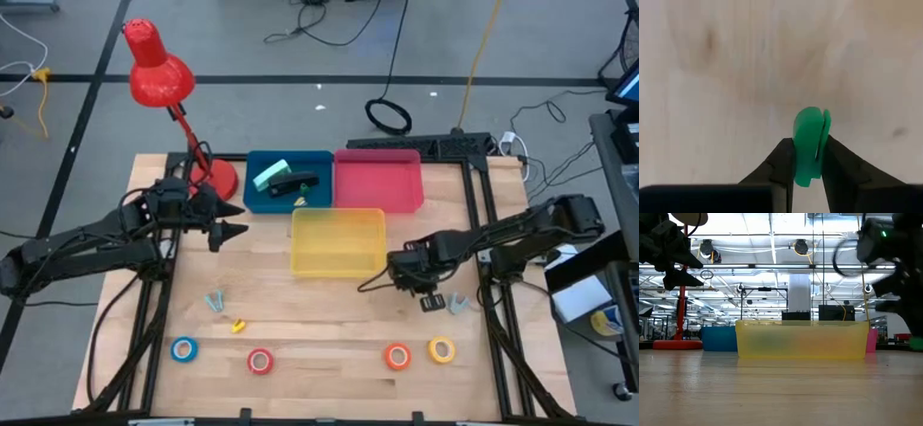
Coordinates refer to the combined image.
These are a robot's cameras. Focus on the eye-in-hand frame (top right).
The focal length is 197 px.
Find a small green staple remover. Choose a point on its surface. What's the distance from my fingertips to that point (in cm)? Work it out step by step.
Where the fingertips would meet: at (806, 143), depth ≈ 10.9 cm
Small green staple remover: at (811, 128), depth ≈ 9.0 cm
Forward = object depth − fingertip depth = 9.0 − 10.9 = -1.9 cm
Right of the fingertips ≈ 0.1 cm
Down from the fingertips ≈ -1.0 cm
Total distance = √(forward² + right² + down²) = √((-1.9)² + 0.1² + (-1.0)²) = 2.1 cm
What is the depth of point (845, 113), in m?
0.124
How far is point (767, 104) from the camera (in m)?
0.125
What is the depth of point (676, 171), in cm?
14.2
